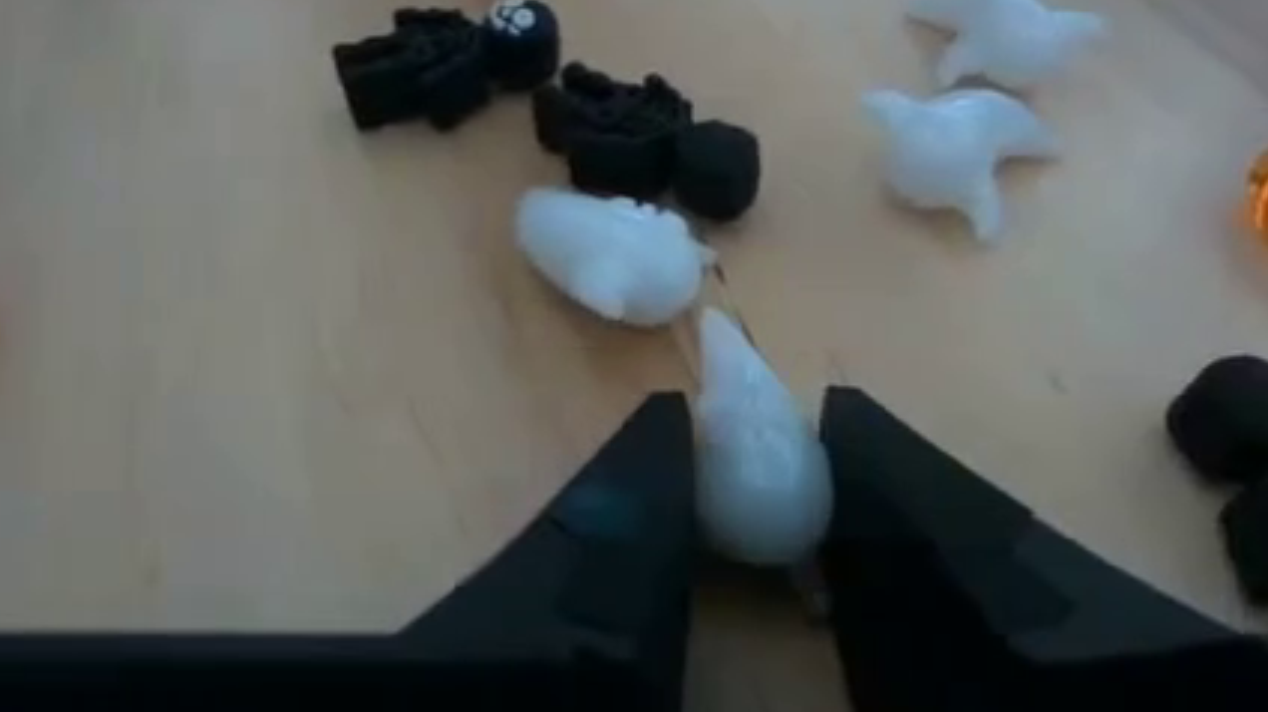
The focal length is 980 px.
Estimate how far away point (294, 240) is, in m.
0.12
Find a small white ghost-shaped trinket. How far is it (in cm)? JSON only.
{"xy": [761, 453], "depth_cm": 9.0}
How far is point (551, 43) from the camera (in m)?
0.14
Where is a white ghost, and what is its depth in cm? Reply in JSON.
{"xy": [961, 130], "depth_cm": 12.7}
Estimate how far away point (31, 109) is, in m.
0.13
